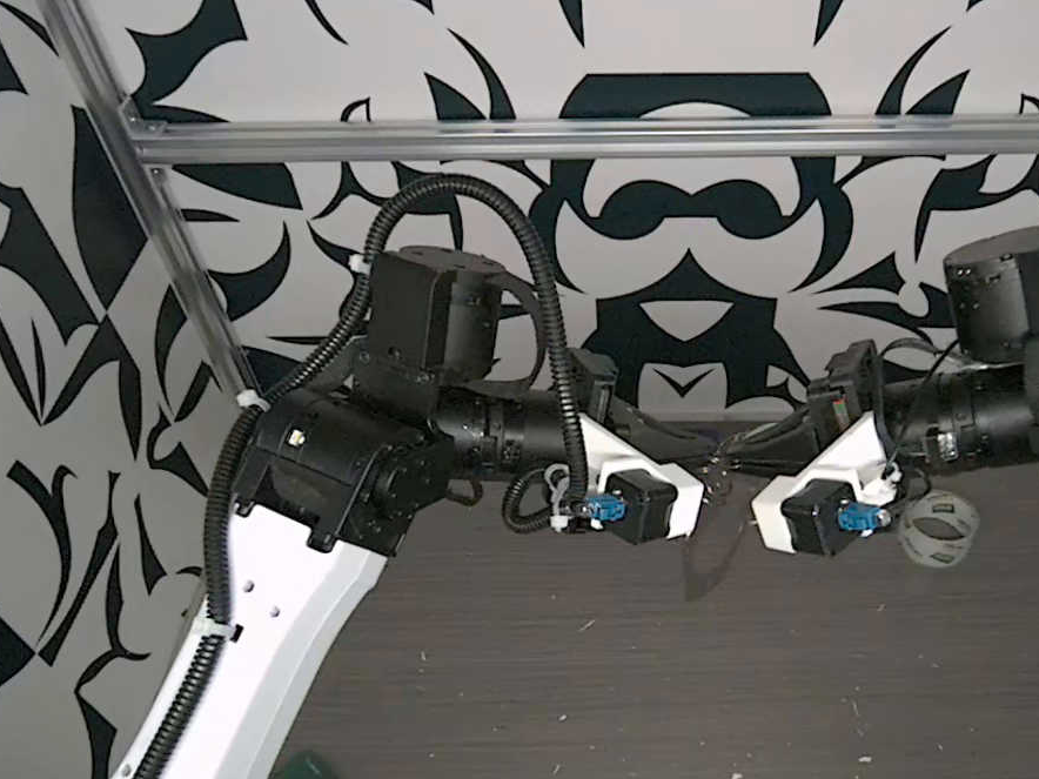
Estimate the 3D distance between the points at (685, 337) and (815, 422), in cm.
70.4
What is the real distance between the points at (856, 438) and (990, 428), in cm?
6.9
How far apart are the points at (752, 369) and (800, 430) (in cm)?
71.3
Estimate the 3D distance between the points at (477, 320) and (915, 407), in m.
0.241
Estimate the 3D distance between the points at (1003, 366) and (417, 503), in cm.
30.9
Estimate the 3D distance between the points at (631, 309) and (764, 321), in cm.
17.5
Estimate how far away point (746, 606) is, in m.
1.051
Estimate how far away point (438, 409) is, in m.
0.461
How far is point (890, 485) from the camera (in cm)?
52.1
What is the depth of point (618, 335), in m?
1.166
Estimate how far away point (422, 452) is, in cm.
43.8
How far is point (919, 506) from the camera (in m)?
1.087
